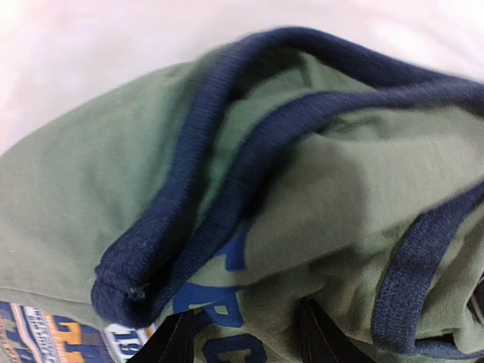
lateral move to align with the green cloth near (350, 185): right 31 millimeters
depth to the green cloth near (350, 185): 74 millimeters
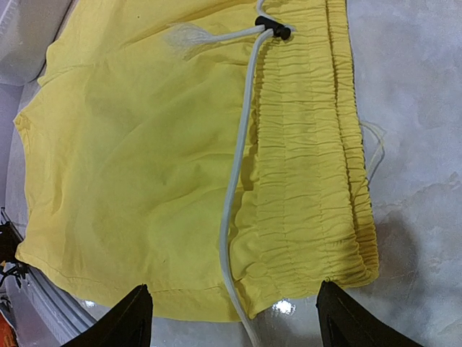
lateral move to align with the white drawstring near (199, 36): left 26 millimeters
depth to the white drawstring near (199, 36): 171 millimeters
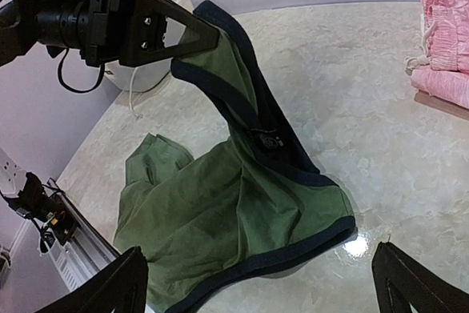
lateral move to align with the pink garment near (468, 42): right 314 millimeters
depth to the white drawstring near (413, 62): 380 millimeters
